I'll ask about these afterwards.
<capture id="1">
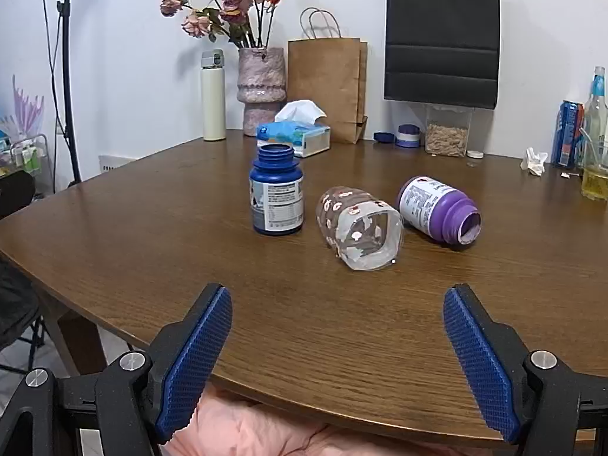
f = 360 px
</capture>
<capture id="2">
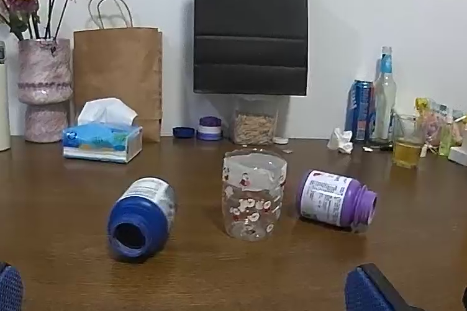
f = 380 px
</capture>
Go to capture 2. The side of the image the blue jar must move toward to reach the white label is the right.
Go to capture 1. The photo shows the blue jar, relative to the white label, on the left.
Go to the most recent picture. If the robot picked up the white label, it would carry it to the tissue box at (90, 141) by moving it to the left in the frame.
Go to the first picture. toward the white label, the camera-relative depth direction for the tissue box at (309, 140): closer
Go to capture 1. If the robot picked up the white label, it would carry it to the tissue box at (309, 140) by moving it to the left in the frame.
